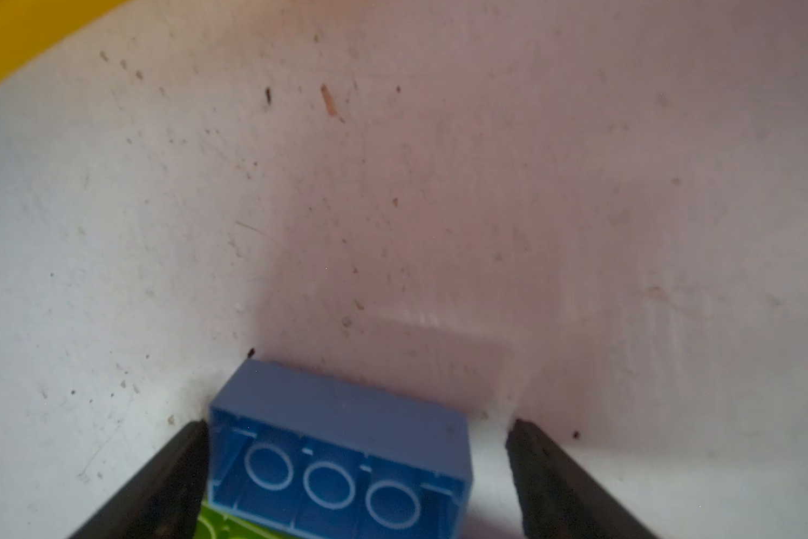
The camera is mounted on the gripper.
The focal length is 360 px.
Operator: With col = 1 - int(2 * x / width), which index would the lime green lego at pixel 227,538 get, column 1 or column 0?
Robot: column 1
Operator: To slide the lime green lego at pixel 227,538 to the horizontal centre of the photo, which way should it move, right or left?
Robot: right
